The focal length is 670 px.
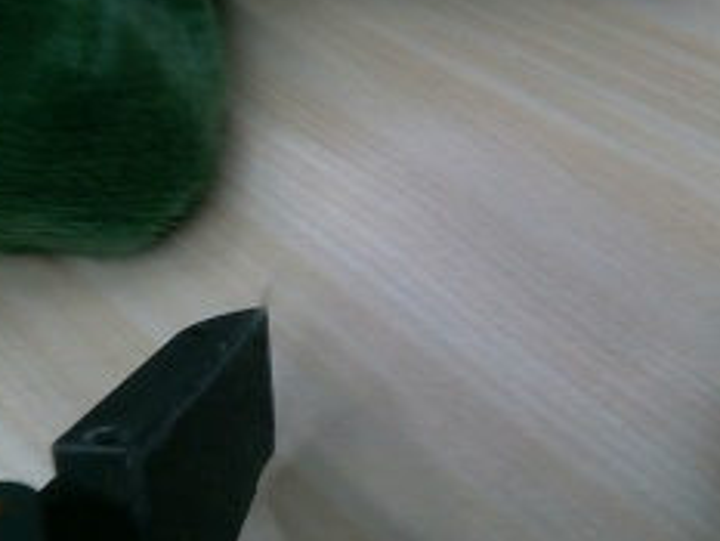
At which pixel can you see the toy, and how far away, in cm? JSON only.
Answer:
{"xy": [4, 97], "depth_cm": 10.9}

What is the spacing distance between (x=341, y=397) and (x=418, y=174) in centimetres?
4.7

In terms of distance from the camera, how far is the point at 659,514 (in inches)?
3.76

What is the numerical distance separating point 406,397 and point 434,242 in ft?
0.099

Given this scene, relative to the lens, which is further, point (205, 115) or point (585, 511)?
point (205, 115)

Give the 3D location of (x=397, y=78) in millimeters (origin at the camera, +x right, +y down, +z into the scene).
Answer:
(8, -41, 147)

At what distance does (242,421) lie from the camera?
83 mm

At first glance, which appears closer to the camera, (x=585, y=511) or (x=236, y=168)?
(x=585, y=511)

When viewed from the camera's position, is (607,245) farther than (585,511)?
Yes

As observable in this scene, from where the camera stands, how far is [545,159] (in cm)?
13.1

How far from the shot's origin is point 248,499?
0.285 ft

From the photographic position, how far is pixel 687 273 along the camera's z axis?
0.374 feet

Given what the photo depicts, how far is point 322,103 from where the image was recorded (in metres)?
0.146

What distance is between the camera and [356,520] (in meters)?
0.103

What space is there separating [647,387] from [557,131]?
56 millimetres

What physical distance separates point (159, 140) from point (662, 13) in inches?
4.38

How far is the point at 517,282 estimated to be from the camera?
0.118 m

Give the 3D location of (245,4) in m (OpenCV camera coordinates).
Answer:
(-0.026, -0.062, 0.165)
